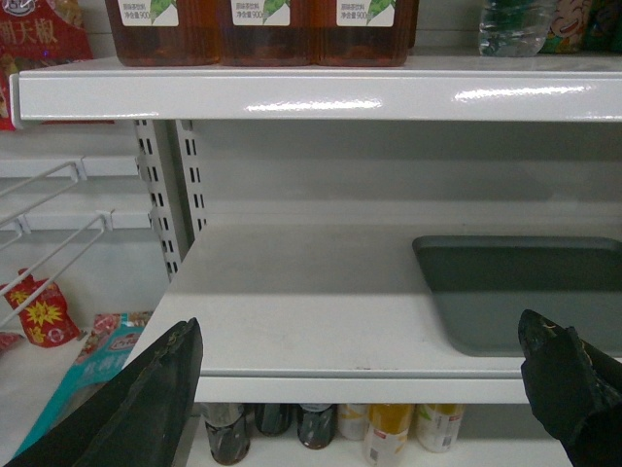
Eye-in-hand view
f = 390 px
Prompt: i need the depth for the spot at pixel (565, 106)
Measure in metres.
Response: It's roughly 0.268 m from the lens.

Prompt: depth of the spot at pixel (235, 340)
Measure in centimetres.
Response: It's about 45.7 cm away.

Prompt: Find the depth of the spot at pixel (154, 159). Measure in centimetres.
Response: The camera is 64.0 cm from the spot at pixel (154, 159).

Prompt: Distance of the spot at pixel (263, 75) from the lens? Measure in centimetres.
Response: Approximately 27.1 cm.

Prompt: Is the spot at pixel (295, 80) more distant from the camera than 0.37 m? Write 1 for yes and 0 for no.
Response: 0

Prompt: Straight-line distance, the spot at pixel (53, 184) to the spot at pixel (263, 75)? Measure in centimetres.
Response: Roughly 53.1 cm.

